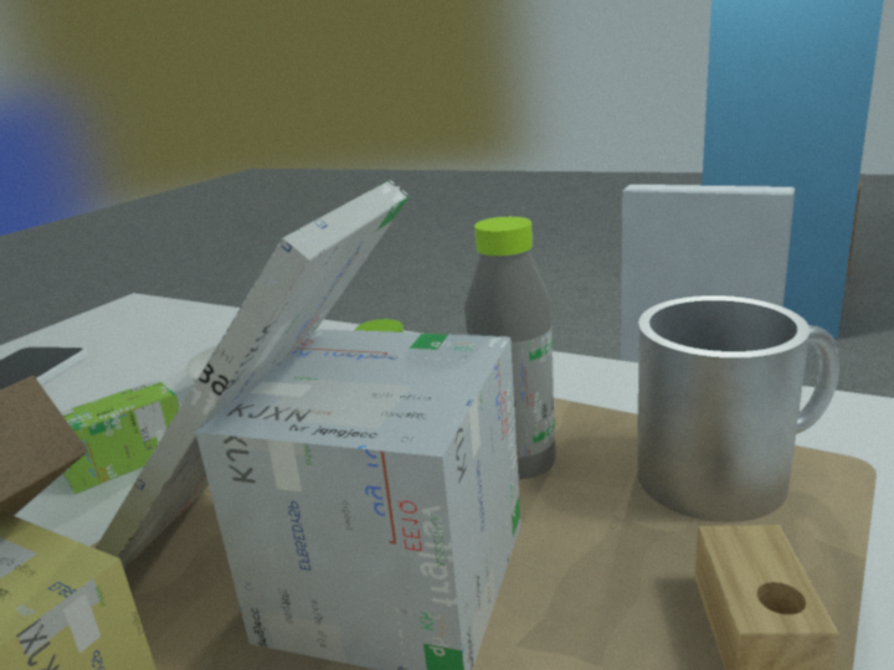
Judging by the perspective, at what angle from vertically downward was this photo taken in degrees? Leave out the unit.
67

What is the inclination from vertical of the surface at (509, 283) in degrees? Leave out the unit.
21

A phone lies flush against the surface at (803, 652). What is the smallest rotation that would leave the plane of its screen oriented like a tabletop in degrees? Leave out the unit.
90

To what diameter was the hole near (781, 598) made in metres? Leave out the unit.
0.017

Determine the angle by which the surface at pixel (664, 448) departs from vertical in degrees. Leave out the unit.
1

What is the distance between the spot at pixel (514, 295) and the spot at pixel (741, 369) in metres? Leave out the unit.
0.115

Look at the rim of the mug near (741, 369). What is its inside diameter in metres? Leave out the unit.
0.070

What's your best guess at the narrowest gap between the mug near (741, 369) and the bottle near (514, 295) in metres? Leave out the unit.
0.047

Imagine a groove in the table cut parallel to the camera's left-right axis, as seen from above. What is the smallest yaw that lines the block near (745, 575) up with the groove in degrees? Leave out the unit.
85

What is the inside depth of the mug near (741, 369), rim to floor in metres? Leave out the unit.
0.085

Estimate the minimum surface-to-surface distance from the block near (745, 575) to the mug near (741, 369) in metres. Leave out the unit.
0.040

